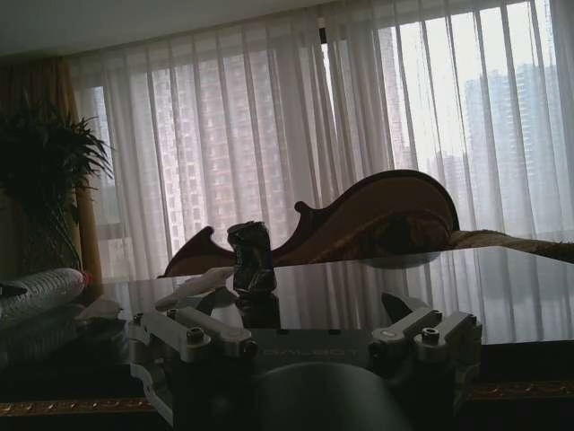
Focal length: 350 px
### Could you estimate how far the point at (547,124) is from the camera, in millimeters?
roughly 2310 mm

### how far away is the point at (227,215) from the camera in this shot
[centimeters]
roughly 261.2 cm

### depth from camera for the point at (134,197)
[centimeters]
roughly 271.9 cm

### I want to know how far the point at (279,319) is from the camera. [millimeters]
roughly 376 mm

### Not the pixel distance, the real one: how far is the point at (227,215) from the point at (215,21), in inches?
roughly 52.9 in

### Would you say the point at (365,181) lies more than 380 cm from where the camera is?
no

